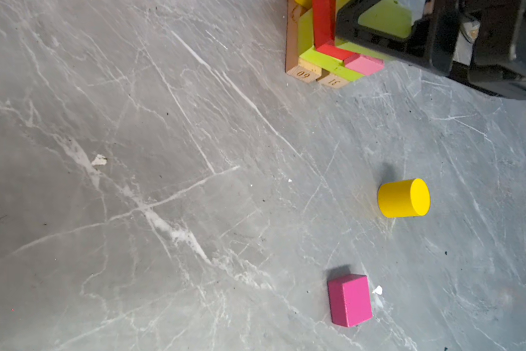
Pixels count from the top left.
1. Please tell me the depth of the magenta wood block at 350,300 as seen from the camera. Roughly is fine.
10 in
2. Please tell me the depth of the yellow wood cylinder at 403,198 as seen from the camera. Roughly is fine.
11 in
